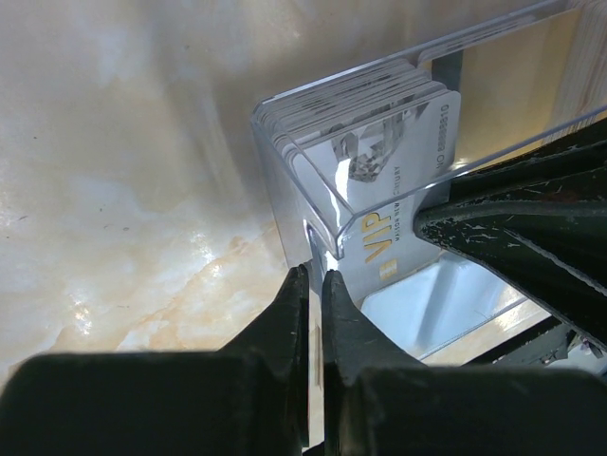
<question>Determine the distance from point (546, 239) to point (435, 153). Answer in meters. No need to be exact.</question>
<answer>0.04 m.</answer>
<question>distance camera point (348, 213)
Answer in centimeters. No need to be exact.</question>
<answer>14 cm.</answer>
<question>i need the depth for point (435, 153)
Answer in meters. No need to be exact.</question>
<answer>0.14 m.</answer>
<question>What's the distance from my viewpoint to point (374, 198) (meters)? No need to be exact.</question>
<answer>0.14 m.</answer>
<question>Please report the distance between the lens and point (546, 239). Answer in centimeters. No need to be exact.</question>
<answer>13 cm.</answer>
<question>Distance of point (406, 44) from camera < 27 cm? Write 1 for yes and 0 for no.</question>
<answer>1</answer>
